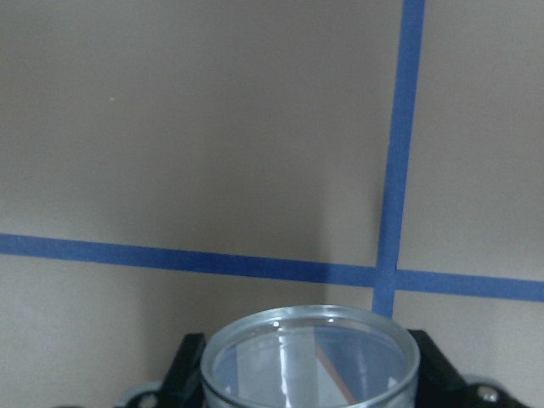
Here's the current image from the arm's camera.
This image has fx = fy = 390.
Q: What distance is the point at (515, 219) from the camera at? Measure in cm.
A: about 18.9cm
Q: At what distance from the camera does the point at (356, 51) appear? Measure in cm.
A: about 18.5cm
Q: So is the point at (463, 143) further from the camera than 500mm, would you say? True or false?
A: false
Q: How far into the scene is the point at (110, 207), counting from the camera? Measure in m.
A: about 0.192m
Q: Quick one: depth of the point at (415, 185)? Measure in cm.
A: about 18.9cm
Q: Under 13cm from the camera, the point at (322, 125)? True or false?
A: false
